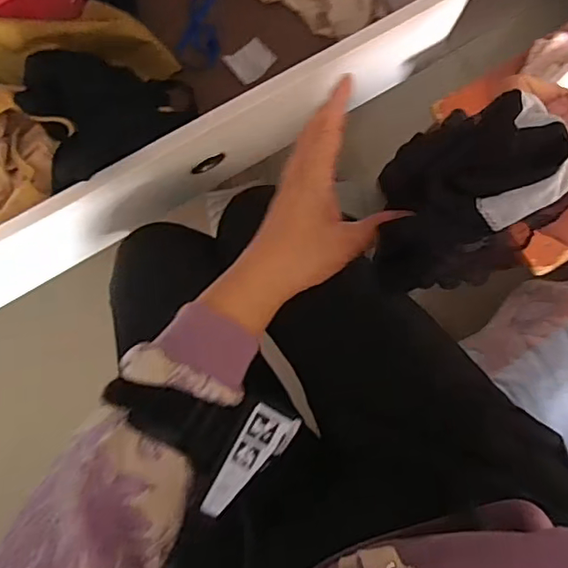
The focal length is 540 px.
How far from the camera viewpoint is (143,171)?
500 millimetres

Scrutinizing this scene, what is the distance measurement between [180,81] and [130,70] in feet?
0.18

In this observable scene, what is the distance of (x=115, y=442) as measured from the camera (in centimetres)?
30.8

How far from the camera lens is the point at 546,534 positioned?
0.830ft

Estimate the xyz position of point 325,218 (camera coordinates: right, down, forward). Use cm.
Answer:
(3.0, -4.6, 35.6)

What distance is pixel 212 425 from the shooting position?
0.33m

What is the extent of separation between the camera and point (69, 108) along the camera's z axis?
548 millimetres

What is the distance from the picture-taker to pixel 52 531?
0.947 feet

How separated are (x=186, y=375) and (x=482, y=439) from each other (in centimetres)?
24.6

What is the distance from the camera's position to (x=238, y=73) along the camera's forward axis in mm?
628

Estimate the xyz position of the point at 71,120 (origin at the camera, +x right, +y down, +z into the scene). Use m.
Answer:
(-0.199, -0.163, 0.536)

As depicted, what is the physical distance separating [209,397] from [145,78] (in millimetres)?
444

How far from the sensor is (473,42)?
1036 millimetres

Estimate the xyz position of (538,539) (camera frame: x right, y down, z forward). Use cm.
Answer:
(12.0, 11.6, 25.2)

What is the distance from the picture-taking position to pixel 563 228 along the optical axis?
28.4 centimetres
